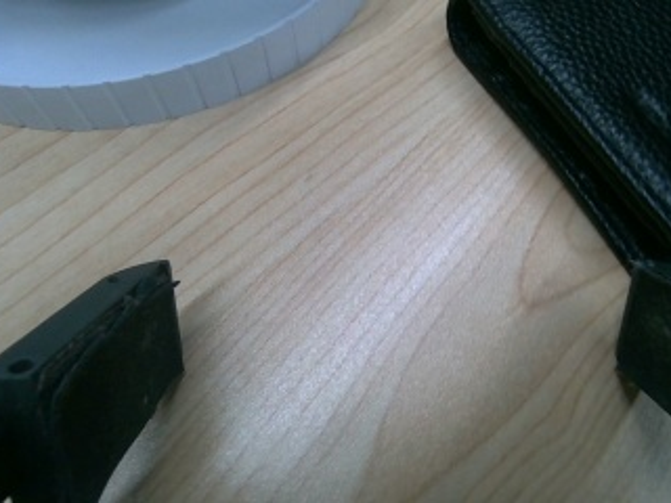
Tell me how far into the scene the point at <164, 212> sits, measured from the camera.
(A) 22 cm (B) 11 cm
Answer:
(B)
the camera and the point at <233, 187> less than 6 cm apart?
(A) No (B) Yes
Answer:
(A)
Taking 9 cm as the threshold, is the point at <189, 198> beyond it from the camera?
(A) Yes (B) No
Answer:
(A)
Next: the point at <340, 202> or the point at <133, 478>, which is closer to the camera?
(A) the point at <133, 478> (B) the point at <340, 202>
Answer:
(A)
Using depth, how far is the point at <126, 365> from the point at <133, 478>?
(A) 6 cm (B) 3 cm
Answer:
(B)
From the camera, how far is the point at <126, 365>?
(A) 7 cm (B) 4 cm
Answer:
(A)
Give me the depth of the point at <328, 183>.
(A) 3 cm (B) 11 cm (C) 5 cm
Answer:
(B)
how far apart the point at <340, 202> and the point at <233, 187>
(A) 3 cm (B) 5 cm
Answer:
(A)
